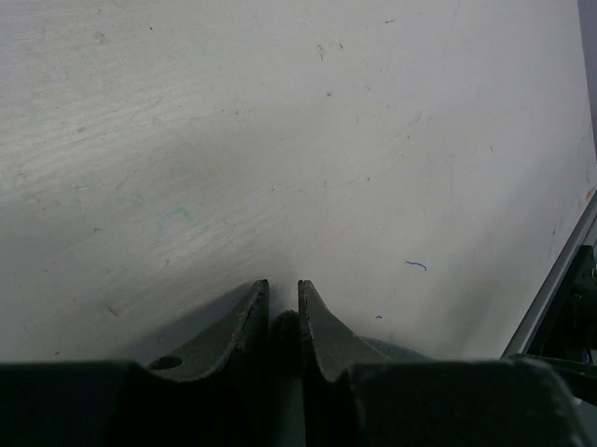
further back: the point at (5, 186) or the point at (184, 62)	the point at (184, 62)
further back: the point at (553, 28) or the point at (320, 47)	the point at (553, 28)
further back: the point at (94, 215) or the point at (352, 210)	the point at (352, 210)
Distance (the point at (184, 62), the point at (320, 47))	7.1 centimetres
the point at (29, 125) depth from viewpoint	10.3 centimetres
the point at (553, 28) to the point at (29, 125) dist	48.5 centimetres
